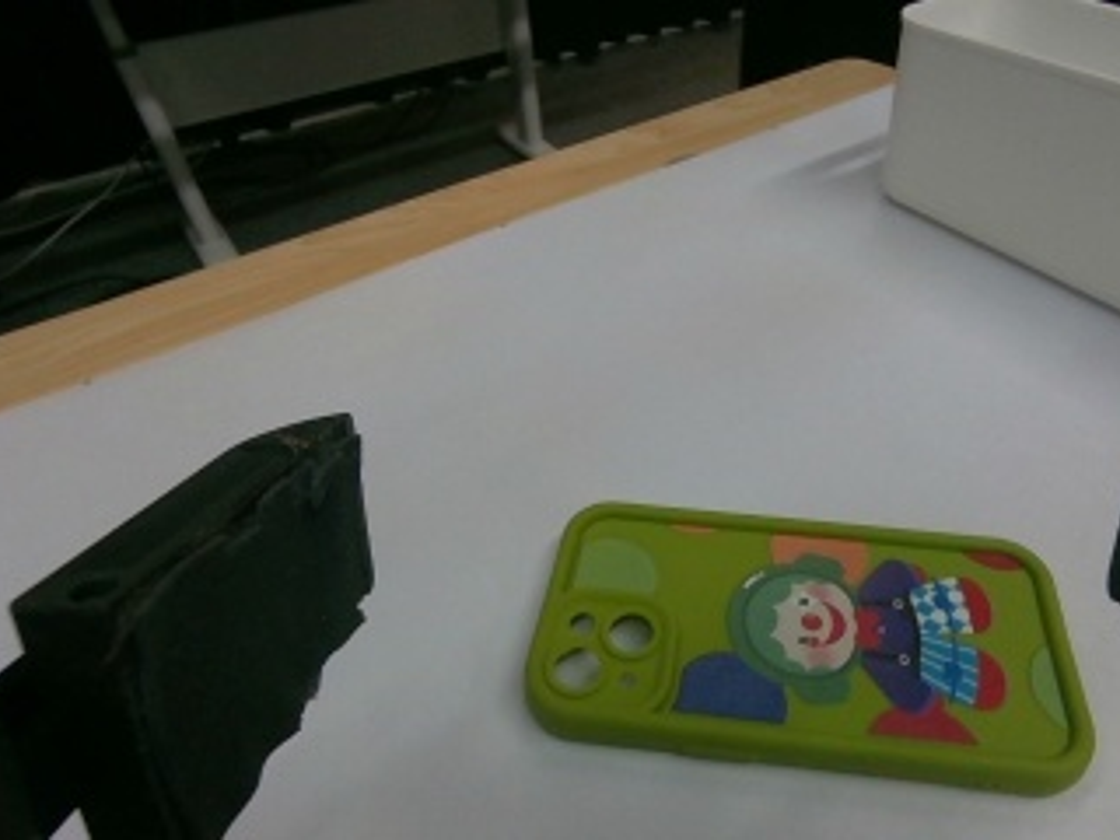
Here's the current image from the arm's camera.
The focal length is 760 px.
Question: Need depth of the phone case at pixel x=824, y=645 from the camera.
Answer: Its depth is about 8.4 inches.

